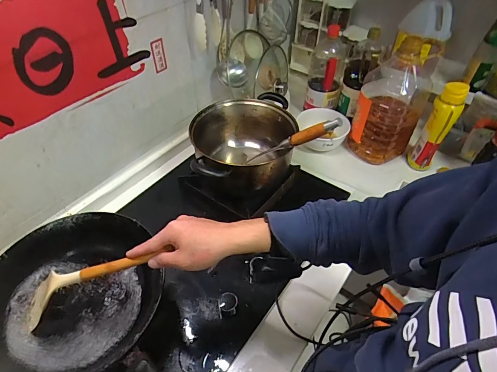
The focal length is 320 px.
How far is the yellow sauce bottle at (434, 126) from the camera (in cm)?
86.4
